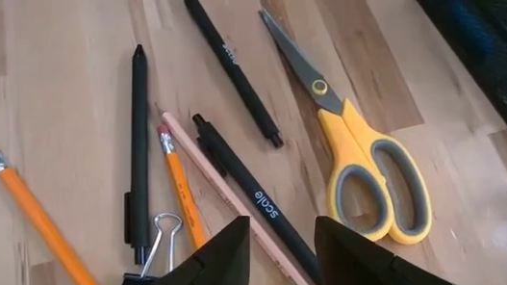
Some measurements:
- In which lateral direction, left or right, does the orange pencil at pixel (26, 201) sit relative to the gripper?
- Pretty sure it's left.
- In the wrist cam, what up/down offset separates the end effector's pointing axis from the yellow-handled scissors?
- Approximately 5 millimeters up.
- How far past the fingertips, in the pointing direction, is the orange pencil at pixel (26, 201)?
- About 58 millimeters along the axis.
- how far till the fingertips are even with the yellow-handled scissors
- About 96 millimeters along the axis.
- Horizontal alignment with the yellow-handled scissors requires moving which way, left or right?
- From what I can see, right.
